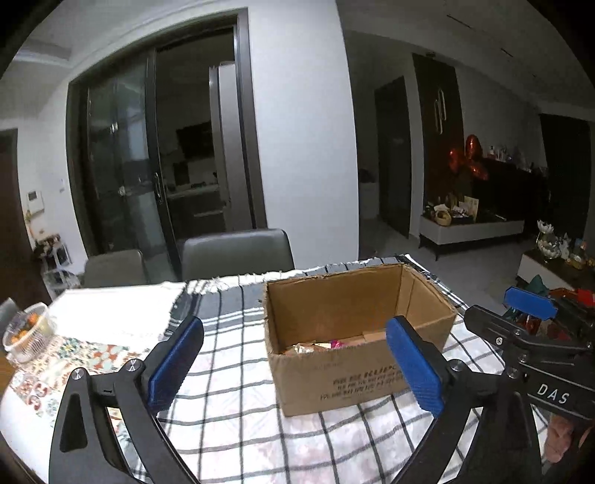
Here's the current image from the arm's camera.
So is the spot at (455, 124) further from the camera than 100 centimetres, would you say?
yes
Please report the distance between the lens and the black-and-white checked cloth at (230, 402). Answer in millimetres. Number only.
294
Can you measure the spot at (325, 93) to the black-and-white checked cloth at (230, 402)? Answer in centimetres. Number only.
147
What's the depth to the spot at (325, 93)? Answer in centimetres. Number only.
111
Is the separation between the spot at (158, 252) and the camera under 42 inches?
no
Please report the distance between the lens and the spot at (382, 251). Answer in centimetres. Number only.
242
